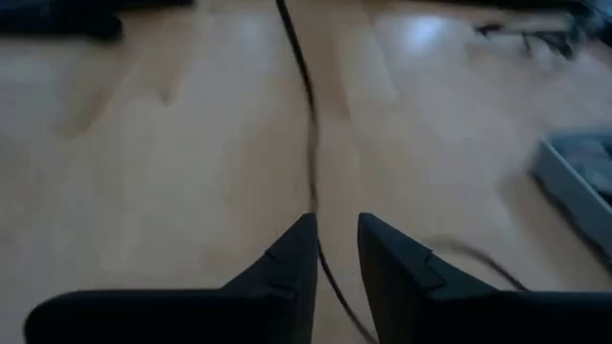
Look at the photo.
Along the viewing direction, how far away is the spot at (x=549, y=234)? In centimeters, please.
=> 17.9
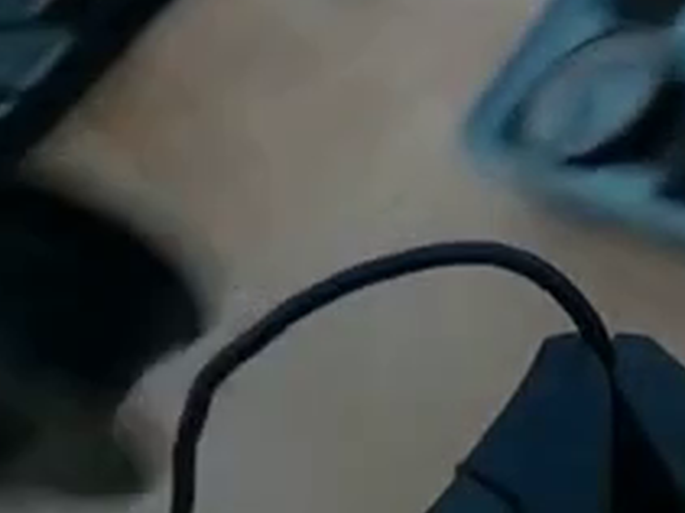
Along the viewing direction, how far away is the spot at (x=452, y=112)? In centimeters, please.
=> 32.8
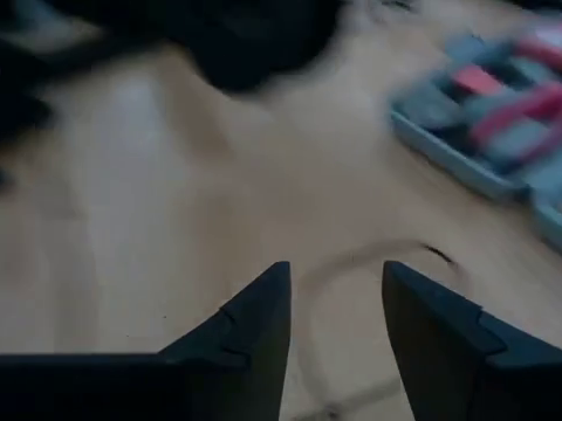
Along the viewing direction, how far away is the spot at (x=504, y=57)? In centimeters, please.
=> 31.1
